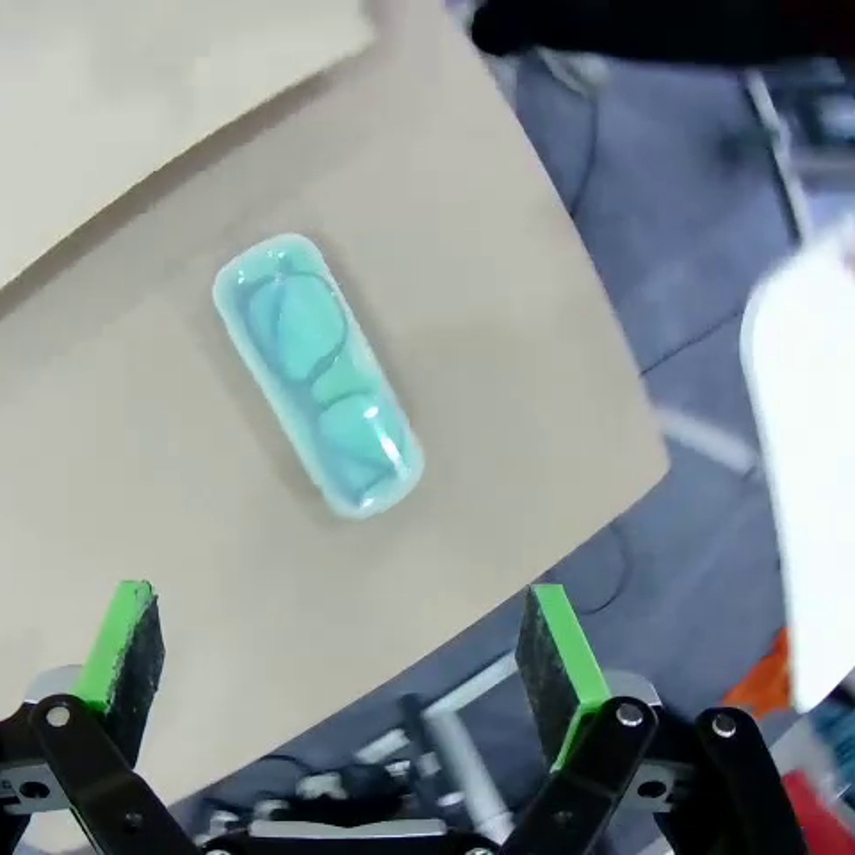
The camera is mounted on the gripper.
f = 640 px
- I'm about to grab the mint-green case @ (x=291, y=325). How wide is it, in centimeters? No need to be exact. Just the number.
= 6
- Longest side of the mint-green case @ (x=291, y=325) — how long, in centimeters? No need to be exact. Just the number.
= 16
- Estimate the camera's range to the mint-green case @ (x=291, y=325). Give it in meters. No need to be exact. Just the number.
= 0.32
